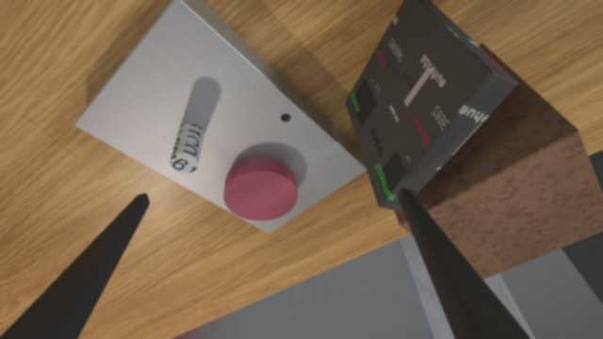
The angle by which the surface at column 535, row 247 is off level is 0°.
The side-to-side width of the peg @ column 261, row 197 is 4.9 centimeters.
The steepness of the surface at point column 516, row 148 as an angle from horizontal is 90°.
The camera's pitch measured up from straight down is 44°.
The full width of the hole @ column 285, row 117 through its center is 0.6 centimeters.
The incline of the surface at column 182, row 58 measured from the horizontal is 0°.
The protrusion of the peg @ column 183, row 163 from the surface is 2.7 centimeters.
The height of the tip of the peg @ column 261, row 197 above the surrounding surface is 1.2 centimeters.
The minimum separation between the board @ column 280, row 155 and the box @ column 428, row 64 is 1.6 centimeters.
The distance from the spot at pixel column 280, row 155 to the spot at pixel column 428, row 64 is 10.8 centimeters.
